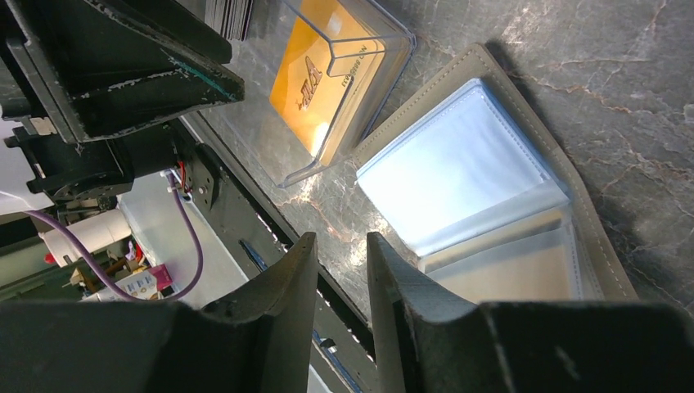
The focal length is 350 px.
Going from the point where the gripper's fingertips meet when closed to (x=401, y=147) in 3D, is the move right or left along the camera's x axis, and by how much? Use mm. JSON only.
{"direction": "right", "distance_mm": 30}

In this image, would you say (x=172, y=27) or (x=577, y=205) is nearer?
(x=577, y=205)

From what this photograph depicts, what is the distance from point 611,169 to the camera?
143 mm

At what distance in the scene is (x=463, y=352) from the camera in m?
0.040

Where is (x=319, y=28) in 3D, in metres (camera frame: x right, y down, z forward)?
(-0.014, -0.090, 0.187)

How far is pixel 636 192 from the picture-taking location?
5.51 inches

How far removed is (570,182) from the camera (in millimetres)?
153

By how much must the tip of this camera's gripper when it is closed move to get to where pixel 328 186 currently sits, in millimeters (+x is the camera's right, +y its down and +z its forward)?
(-12, -26, 127)

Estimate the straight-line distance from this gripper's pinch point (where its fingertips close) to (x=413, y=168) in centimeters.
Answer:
6.2

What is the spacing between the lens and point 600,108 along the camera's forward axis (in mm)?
138

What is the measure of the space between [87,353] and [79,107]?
0.540 feet

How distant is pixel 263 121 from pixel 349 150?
0.366 ft

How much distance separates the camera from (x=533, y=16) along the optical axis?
0.469ft

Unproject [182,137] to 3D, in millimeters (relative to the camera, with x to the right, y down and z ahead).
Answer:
(-194, -72, 419)

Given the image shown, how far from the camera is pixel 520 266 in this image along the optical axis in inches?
6.09

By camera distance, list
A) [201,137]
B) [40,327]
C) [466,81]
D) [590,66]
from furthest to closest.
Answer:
[201,137], [466,81], [590,66], [40,327]

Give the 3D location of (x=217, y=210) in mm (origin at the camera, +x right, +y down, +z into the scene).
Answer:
(-158, 16, 436)

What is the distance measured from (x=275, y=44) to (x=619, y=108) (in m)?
0.216

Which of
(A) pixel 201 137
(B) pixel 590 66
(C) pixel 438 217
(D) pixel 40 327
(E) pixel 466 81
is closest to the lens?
(D) pixel 40 327

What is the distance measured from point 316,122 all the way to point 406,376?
17.6cm

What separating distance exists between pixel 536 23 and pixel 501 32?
0.014m

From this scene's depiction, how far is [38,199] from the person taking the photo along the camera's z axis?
0.336m

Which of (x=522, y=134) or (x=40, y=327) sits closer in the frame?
(x=40, y=327)

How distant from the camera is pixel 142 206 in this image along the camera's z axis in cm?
71.7

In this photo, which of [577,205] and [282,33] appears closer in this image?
[577,205]

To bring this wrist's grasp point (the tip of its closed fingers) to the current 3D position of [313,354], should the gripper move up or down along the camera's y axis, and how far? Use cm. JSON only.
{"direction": "down", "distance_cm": 15.8}

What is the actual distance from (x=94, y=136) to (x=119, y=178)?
25.2 centimetres
